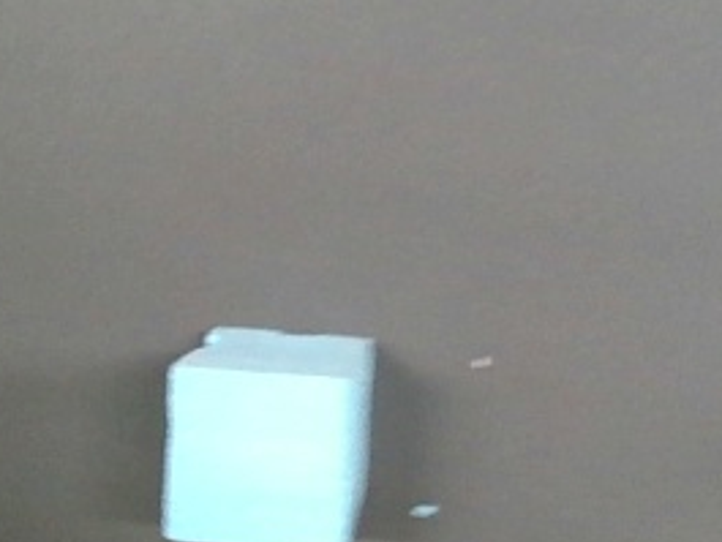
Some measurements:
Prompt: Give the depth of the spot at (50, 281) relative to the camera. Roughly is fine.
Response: ~0.39 meters

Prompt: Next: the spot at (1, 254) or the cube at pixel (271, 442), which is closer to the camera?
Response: the cube at pixel (271, 442)

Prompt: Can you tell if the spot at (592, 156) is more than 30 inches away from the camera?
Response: no

